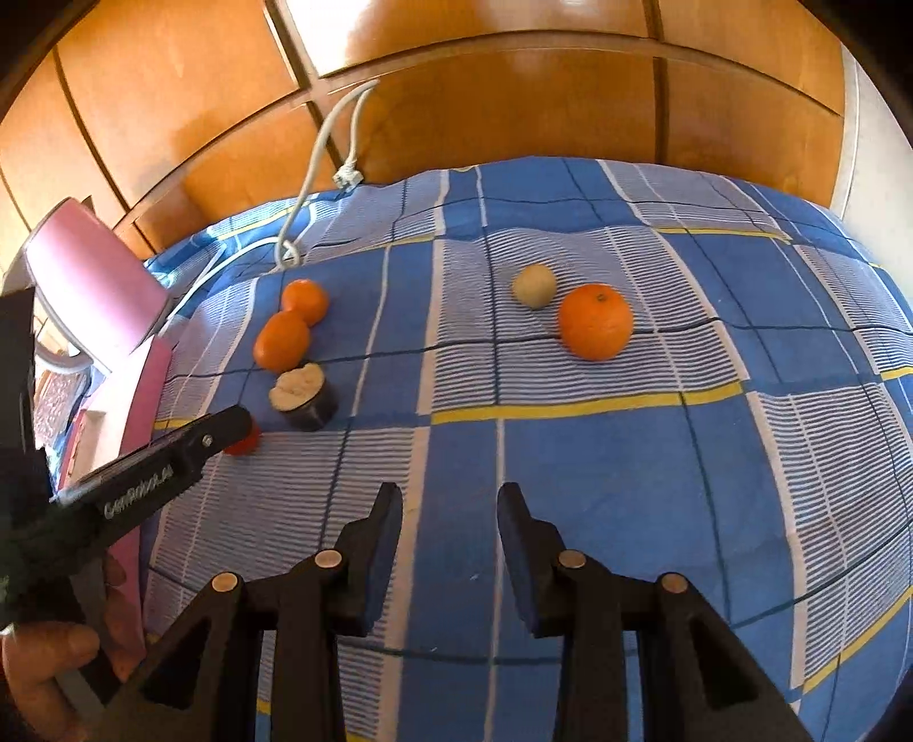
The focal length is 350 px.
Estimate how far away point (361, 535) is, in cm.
8.7
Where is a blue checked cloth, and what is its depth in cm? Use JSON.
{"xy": [740, 449], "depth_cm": 12.1}
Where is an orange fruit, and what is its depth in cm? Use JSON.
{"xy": [594, 315], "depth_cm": 15.1}
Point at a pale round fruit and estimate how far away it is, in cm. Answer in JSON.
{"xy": [534, 284], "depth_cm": 18.9}
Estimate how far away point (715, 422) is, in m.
0.132
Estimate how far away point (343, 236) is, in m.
0.303
